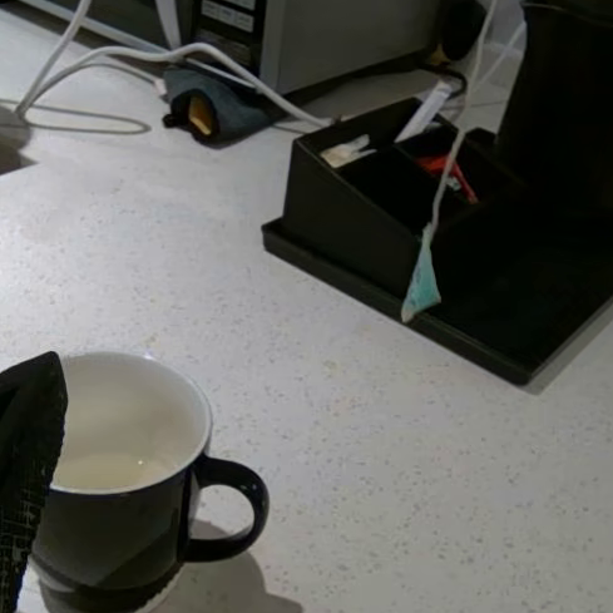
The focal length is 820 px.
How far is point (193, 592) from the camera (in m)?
0.39
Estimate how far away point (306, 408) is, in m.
0.50
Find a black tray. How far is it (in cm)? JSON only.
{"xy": [492, 327], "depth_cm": 58.4}
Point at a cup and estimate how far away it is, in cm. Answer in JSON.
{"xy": [129, 490], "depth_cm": 31.0}
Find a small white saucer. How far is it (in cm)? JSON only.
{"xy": [90, 609], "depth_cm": 36.8}
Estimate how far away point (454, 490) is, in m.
0.47
